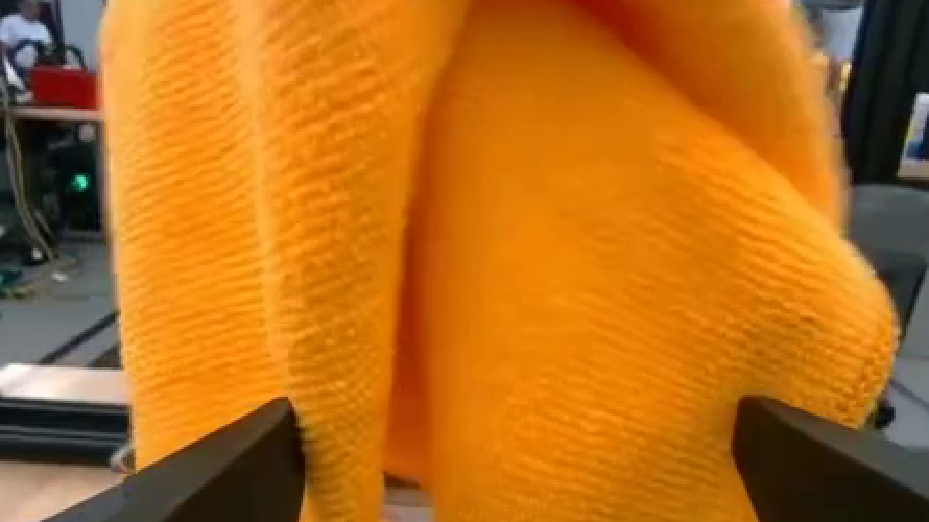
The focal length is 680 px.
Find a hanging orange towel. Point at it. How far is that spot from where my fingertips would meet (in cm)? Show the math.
Where the fingertips would meet: at (523, 440), depth ~ 11.0 cm
Hanging orange towel: at (497, 253), depth ~ 10.8 cm
Forward = object depth - fingertip depth = 10.8 - 11.0 = -0.2 cm
Right of the fingertips ~ -0.4 cm
Down from the fingertips ~ -3.0 cm
Distance = sqrt(forward**2 + right**2 + down**2) = sqrt((-0.2)**2 + (-0.4)**2 + (-3.0)**2) = 3.0 cm
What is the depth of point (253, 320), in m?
0.110
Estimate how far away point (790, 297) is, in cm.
9.8
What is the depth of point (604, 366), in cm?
10.5
